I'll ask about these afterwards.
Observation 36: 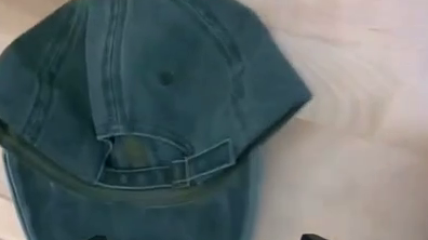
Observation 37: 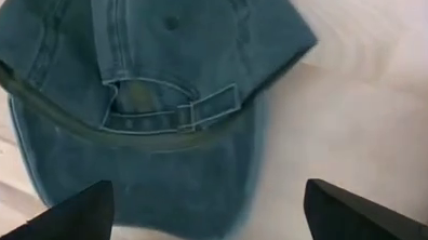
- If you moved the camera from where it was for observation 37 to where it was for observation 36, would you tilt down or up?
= up
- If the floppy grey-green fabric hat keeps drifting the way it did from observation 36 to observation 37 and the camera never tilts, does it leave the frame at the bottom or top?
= top
